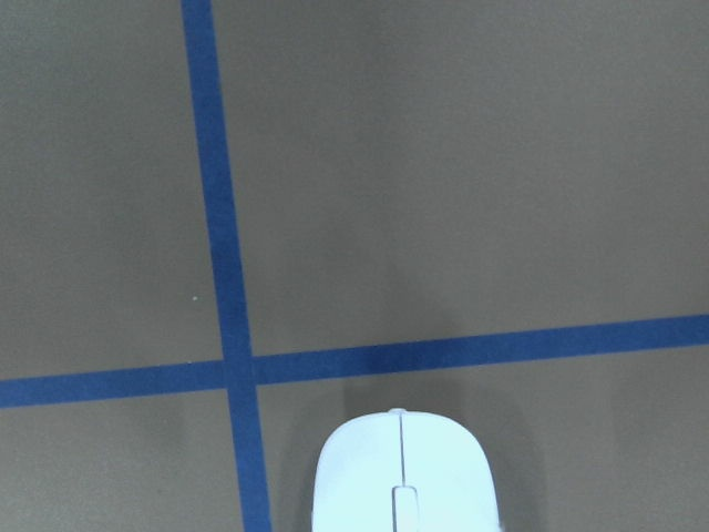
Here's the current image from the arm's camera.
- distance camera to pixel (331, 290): 17.1 centimetres
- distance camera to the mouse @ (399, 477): 15.1 centimetres
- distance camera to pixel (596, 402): 16.8 centimetres
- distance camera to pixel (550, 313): 16.7 centimetres
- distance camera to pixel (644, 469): 16.8 centimetres
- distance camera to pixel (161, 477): 17.8 centimetres
